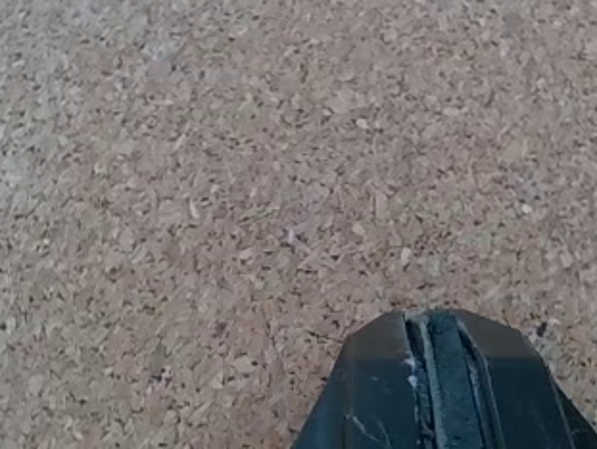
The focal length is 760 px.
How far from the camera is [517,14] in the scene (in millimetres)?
131

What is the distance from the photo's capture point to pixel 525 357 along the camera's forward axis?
0.078 m

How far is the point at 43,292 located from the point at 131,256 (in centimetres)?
1.4

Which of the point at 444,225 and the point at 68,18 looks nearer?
the point at 444,225

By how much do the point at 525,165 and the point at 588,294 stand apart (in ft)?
0.076

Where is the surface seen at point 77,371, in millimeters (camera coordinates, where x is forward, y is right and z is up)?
(108, -31, -21)

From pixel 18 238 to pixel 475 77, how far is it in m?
0.077

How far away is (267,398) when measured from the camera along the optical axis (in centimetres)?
10.3

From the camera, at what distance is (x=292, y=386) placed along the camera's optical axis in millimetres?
103

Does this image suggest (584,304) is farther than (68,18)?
No

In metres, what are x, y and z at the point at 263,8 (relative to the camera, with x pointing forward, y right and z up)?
(0.138, -0.006, 0.038)

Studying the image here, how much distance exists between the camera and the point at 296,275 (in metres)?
0.112

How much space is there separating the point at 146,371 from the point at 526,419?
5.8 centimetres

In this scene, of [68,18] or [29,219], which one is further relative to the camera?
[68,18]

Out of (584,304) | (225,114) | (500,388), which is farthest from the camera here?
(225,114)

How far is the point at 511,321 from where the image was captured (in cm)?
10.4

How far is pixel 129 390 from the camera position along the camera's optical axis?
0.348 feet

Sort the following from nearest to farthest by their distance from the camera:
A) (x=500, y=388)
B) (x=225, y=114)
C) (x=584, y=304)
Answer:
1. (x=500, y=388)
2. (x=584, y=304)
3. (x=225, y=114)

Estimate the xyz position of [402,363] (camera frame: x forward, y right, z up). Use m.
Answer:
(0.078, 0.011, -0.015)

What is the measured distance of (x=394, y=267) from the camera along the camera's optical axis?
11.0cm

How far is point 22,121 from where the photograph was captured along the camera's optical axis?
132mm

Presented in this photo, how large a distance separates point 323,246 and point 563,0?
63 millimetres

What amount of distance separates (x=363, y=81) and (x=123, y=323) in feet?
0.181
